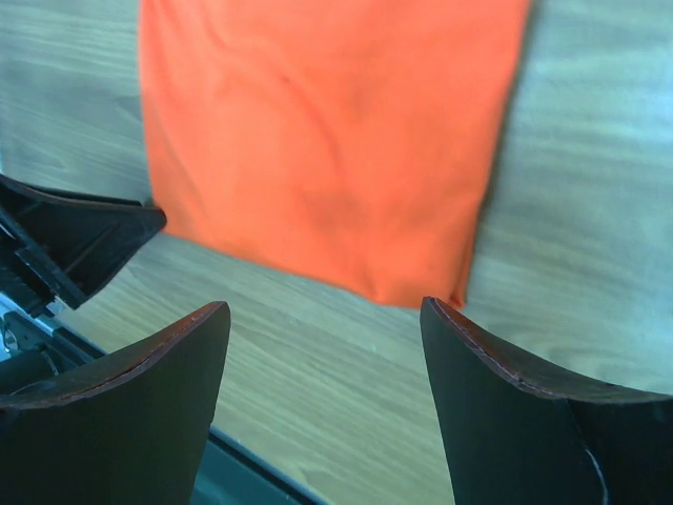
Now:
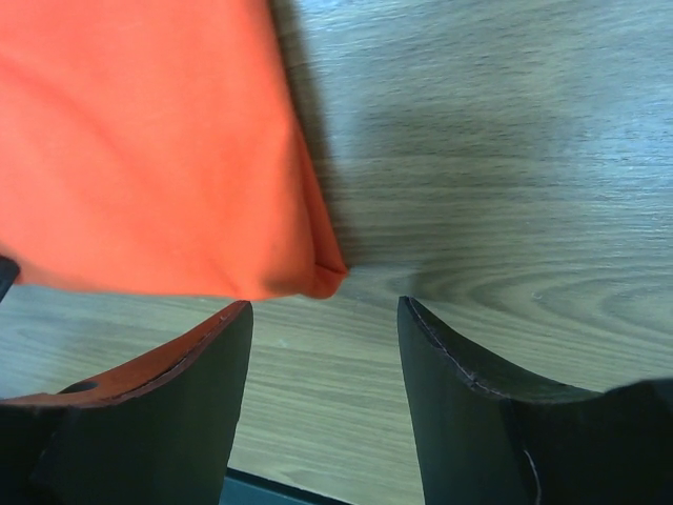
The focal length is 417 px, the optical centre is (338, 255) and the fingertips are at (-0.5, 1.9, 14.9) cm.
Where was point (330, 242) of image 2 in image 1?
[462, 280]
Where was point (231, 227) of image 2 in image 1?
[393, 244]
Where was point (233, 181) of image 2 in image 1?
[414, 214]
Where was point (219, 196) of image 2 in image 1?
[396, 219]
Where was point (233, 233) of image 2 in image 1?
[393, 248]
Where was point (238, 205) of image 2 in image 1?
[407, 231]
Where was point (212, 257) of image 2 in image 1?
[363, 260]
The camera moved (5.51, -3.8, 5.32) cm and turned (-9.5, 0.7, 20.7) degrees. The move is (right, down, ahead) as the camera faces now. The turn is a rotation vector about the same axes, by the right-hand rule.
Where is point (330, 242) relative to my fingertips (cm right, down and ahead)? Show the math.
Match in image 1: (462, 280)
Lens distortion: small
With the camera's turn undone = (462, 280) rotated by (9.5, -0.7, -20.7) degrees = (446, 167)
Shift in x = 446 − 330 = 116 px
Pixels from centre = 446 − 338 = 108 px
Depth = (focal length × move right − pixels from centre × move ahead) / shift = (417 × 5.51 − 108 × 5.32) / 116 = (2297.67 − 574.56) / 116 = 1723.11 / 116 = 14.9 cm
Right of the camera = (x − centre x) × depth / focal length = (330 − 338) × 14.9 / 417 = -0.3 cm
Down from the camera = (y − centre y) × depth / focal length = (242 − 255) × 14.9 / 417 = -0.5 cm
Offset = (right, down, depth) − fingertips = (-0.3, -0.5, 14.9) − (-0.5, 1.9, 14.9) = (0.2, -2.4, 0.0) cm
Would the fingertips close on that exact spot? no
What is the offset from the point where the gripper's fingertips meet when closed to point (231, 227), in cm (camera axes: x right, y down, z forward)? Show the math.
Match in image 1: (393, 244)
Lens distortion: small
With the camera's turn undone = (393, 244) rotated by (9.5, -0.7, -20.7) degrees = (369, 157)
Shift in x = 369 − 231 = 138 px
Pixels from centre = 369 − 338 = 31 px
Depth = (focal length × move right − pixels from centre × move ahead) / shift = (417 × 5.51 − 31 × 5.32) / 138 = (2297.67 − 164.92) / 138 = 2132.75 / 138 = 15.5 cm
Right of the camera = (x − centre x) × depth / focal length = (231 − 338) × 15.5 / 417 = -4.0 cm
Down from the camera = (y − centre y) × depth / focal length = (227 − 255) × 15.5 / 417 = -1.0 cm
Offset = (right, down, depth) − fingertips = (-4.0, -1.0, 15.5) − (-0.5, 1.9, 14.9) = (-3.5, -2.9, 0.6) cm
Would the fingertips close on that exact spot? no
